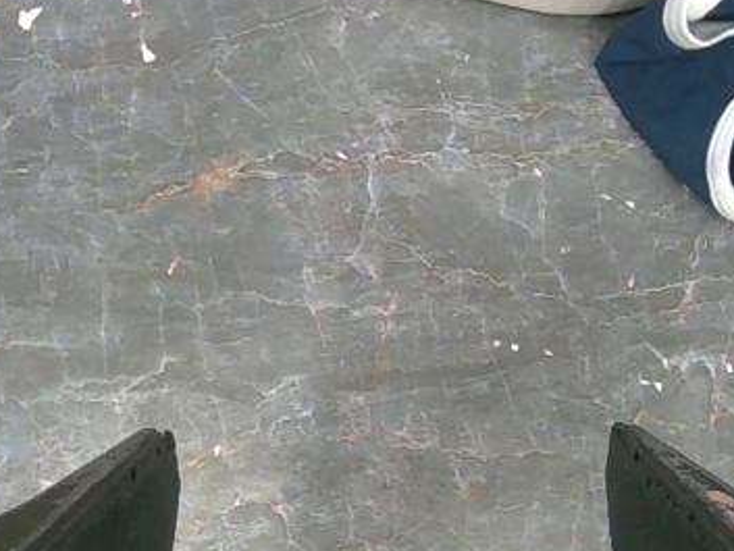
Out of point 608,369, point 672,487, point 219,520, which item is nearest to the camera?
point 672,487

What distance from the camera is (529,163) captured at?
0.37 meters

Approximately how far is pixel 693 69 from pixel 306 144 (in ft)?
0.53

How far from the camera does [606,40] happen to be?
0.38 meters

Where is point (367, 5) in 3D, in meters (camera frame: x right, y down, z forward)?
(0.000, -0.110, 0.375)

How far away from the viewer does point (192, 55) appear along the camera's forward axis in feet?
1.20

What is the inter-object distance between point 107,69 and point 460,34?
14.2cm

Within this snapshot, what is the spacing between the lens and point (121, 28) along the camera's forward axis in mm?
364

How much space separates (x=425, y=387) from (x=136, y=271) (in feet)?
0.39

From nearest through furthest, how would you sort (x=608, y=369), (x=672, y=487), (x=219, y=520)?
(x=672, y=487) < (x=219, y=520) < (x=608, y=369)

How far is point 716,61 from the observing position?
0.37 metres

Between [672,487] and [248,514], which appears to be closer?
[672,487]

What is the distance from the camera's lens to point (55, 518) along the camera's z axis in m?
0.10

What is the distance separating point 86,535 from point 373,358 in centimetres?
24.5

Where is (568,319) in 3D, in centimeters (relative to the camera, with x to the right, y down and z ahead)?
(8.1, 1.8, 35.8)

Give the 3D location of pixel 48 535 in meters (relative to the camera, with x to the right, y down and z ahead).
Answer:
(-0.035, 0.029, 0.099)

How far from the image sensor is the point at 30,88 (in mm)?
357

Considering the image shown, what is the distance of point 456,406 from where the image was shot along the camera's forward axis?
348mm

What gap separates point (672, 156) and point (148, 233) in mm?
212

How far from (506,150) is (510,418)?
10.9 cm

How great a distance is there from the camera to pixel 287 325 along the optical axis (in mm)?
348

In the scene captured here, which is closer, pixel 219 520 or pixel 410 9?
pixel 219 520
